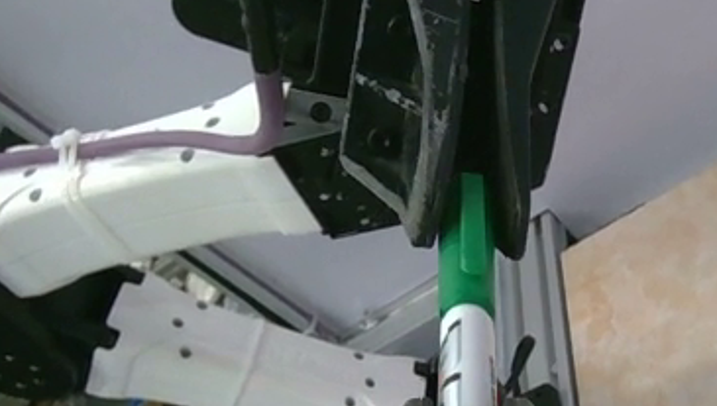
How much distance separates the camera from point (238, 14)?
0.33 metres

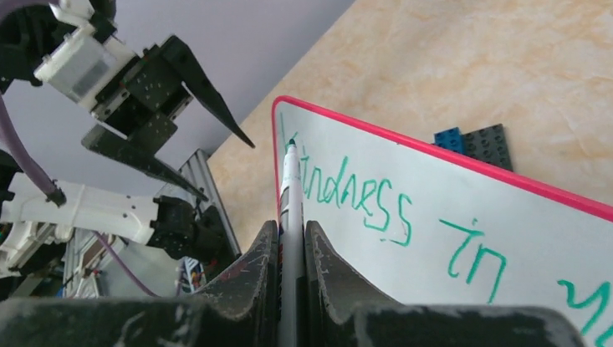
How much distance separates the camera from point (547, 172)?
0.40 metres

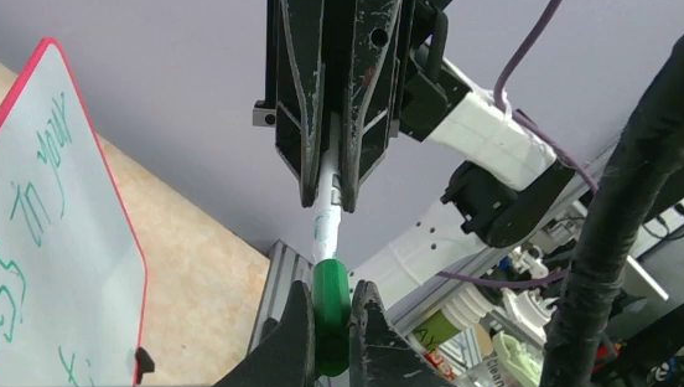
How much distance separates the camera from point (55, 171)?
0.42 metres

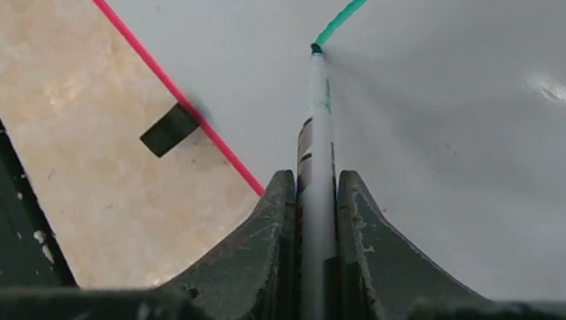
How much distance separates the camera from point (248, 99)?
0.22 metres

